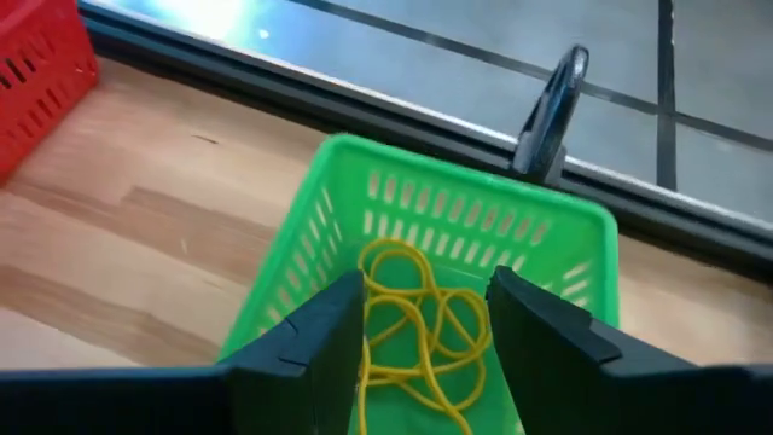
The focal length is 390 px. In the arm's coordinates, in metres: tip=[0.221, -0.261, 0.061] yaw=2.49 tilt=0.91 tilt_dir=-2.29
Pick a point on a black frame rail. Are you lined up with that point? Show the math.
Black frame rail: pixel (667, 221)
Spot straight below the gripper: (406, 343)
Gap right in the picture ≈ 0.132 m
Gap up in the picture ≈ 0.059 m
Picture right, in the arm's axes = (cos(yaw), sin(yaw)) = (cos(2.49), sin(2.49)) = (-0.795, 0.606)
Picture up, in the arm's axes = (-sin(yaw), cos(yaw)) = (-0.606, -0.795)
Move = gap right × picture right + gap up × picture up = 0.132 × (-0.795, 0.606) + 0.059 × (-0.606, -0.795) = (-0.141, 0.033) m
Target = tip + move = (0.221, -0.261) + (-0.141, 0.033) = (0.080, -0.228) m
Distance to move = √((-0.141)² + 0.033²) = 0.145 m
Lined up (within 0.02 m)? 0.145 ≥ 0.02, so no
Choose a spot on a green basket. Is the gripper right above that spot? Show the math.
Green basket: pixel (484, 221)
Spot straight below the gripper: (406, 343)
Gap right in the picture ≈ 0.031 m
Gap up in the picture ≈ 0.042 m
Picture right, in the arm's axes = (cos(yaw), sin(yaw)) = (cos(2.49), sin(2.49)) = (-0.795, 0.606)
Picture up, in the arm's axes = (-sin(yaw), cos(yaw)) = (-0.606, -0.795)
Move = gap right × picture right + gap up × picture up = 0.031 × (-0.795, 0.606) + 0.042 × (-0.606, -0.795) = (-0.050, -0.015) m
Target = tip + move = (0.221, -0.261) + (-0.050, -0.015) = (0.171, -0.276) m
Distance to move = √((-0.050)² + (-0.015)²) = 0.052 m
Lined up (within 0.02 m)? 0.052 ≥ 0.02, so no
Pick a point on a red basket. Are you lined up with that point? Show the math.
Red basket: pixel (46, 52)
Spot straight below the gripper: (406, 343)
Gap right in the picture ≈ -0.174 m
Gap up in the picture ≈ 0.123 m
Picture right, in the arm's axes = (cos(yaw), sin(yaw)) = (cos(2.49), sin(2.49)) = (-0.795, 0.606)
Picture up, in the arm's axes = (-sin(yaw), cos(yaw)) = (-0.606, -0.795)
Move = gap right × picture right + gap up × picture up = -0.174 × (-0.795, 0.606) + 0.123 × (-0.606, -0.795) = (0.064, -0.203) m
Target = tip + move = (0.221, -0.261) + (0.064, -0.203) = (0.285, -0.464) m
Distance to move = √(0.064² + (-0.203)²) = 0.213 m
Lined up (within 0.02 m)? 0.213 ≥ 0.02, so no
